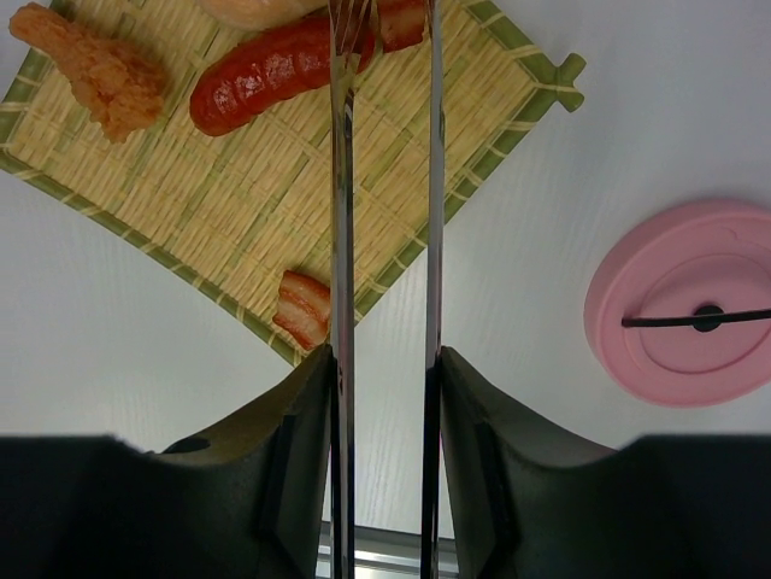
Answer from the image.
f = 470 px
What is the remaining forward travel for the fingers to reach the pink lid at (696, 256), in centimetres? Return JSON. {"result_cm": 9.3}
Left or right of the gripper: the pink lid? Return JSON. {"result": "right"}
